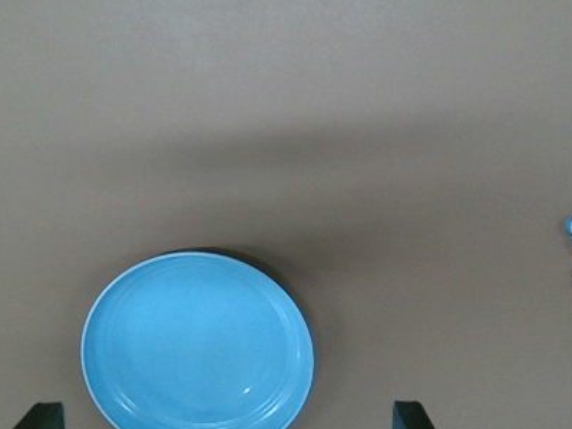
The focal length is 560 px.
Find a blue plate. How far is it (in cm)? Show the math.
Location: (198, 362)
Opposite edges: (82, 355), (313, 355)
Size in the image = 313 - 82 = 231 px
Physical size ≈ 19.7 cm
Depth = focal length * physical size / size in the image = 560 * 19.7 / 231 = 47.8 cm
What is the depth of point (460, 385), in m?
0.498
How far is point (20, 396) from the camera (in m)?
0.511
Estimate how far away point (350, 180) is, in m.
0.453
